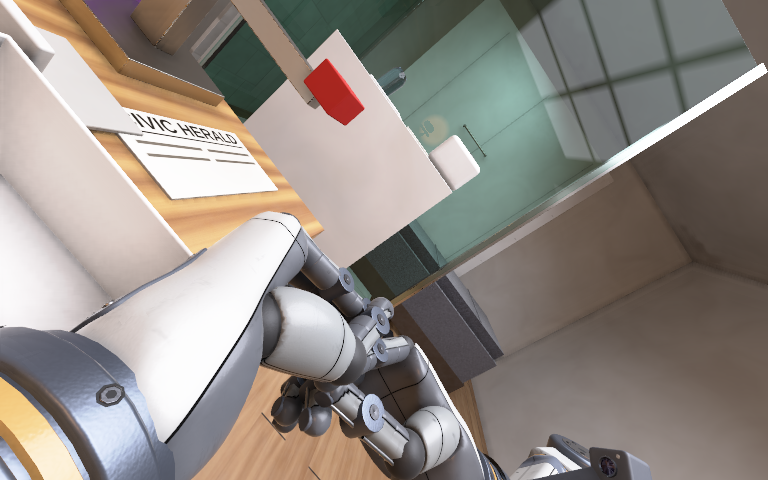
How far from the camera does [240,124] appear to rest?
1.696 ft

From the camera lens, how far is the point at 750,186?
186.6cm

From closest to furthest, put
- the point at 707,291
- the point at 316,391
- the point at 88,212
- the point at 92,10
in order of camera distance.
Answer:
the point at 316,391
the point at 88,212
the point at 92,10
the point at 707,291

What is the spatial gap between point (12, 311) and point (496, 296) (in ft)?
11.54

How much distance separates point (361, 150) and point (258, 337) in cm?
98.3

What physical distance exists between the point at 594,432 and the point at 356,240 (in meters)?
2.54

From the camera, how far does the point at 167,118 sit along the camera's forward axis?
0.34 metres

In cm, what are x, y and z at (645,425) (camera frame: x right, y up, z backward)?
(189.2, -134.2, -197.0)

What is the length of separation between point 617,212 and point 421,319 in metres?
2.41

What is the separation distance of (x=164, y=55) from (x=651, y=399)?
3.25 metres

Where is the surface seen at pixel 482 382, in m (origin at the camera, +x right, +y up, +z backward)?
(1.187, -1.717, -3.280)

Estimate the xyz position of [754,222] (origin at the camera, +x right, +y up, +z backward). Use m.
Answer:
(2.723, 0.129, -2.001)

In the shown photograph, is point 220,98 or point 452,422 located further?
point 220,98

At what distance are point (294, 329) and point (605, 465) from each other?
0.765 feet

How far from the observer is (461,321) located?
2.26 meters

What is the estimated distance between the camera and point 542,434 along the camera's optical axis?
2359mm

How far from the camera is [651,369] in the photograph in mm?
2249

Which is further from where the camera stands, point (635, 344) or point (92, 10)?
point (635, 344)

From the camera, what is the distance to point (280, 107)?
1.00 metres

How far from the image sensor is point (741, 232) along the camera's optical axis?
2.15 metres

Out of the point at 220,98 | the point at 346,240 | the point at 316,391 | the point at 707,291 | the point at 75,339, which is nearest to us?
the point at 75,339

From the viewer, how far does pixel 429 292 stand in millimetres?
2241

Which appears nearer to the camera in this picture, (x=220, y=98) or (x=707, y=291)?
(x=220, y=98)
